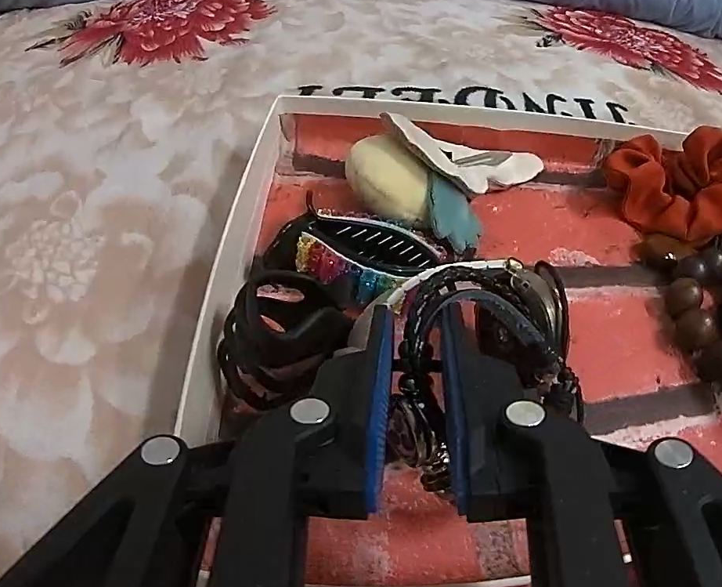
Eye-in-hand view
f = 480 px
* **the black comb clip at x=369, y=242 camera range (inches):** 7.4
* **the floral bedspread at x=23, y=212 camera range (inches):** 9.0
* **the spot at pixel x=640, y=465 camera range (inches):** 2.7
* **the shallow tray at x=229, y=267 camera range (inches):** 7.1
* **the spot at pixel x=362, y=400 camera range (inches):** 3.5
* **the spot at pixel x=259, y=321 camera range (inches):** 5.6
